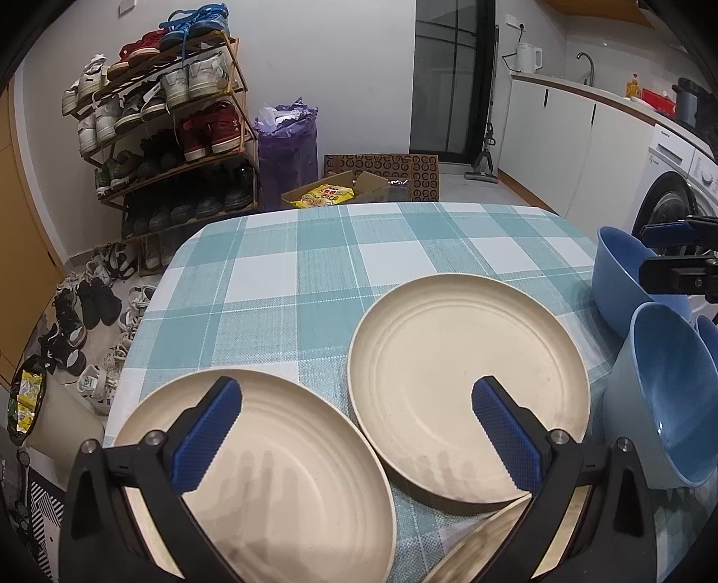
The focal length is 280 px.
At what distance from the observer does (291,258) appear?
1.008ft

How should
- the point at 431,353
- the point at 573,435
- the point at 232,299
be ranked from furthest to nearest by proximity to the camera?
the point at 232,299 > the point at 431,353 > the point at 573,435

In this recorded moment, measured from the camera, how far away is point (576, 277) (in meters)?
0.291

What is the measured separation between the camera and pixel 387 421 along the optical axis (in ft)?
0.570

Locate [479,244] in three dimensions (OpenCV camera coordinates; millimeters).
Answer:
(160, -70, 333)

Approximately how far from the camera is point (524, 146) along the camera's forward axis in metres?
1.373

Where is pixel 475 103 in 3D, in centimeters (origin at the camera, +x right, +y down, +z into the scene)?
(80.8, -133.0, 141.1)

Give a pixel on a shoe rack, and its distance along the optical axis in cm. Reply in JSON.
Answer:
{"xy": [170, 135], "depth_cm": 67.9}

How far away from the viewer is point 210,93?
0.560m

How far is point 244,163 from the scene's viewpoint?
897mm

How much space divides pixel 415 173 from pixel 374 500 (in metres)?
1.162

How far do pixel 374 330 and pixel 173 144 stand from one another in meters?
0.976

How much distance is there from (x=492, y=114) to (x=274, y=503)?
85.01 inches

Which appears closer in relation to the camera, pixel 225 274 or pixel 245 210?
pixel 225 274

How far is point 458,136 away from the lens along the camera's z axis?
1602mm

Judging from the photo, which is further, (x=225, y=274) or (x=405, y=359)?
(x=225, y=274)

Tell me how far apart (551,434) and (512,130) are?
2.104 m

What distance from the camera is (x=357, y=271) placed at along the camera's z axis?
29.2 centimetres
